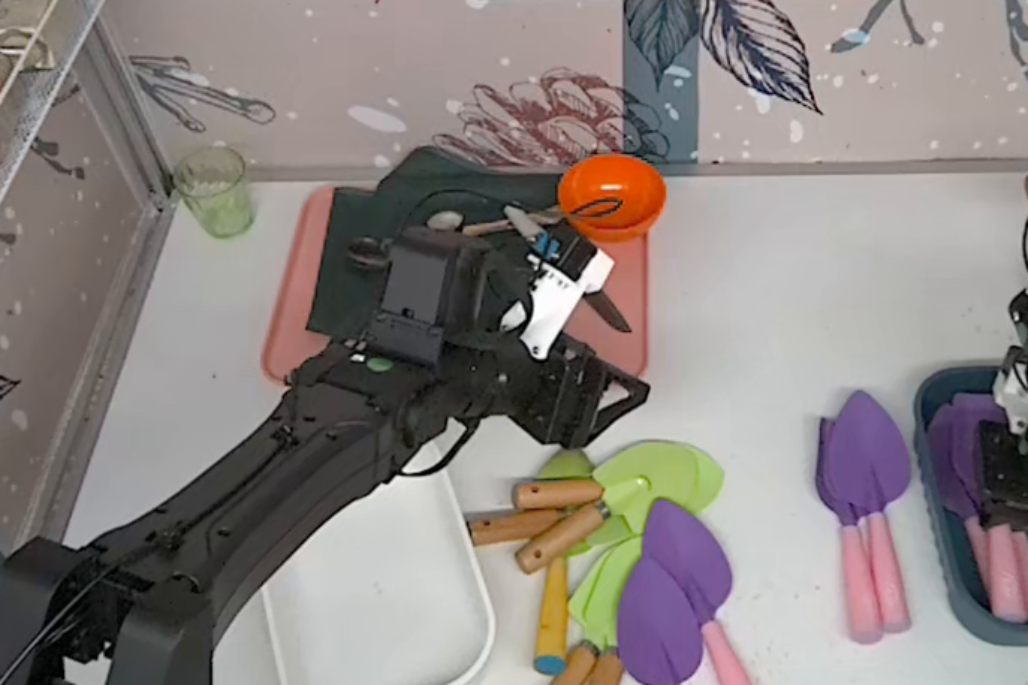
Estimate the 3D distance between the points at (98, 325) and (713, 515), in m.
0.688
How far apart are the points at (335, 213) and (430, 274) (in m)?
0.537
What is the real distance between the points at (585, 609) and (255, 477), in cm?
41.7
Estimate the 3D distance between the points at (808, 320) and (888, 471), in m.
0.185
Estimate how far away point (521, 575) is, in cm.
91.2
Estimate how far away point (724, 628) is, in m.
0.892
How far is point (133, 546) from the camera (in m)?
0.487
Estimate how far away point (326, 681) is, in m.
0.871
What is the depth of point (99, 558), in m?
0.476
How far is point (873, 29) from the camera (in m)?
1.164
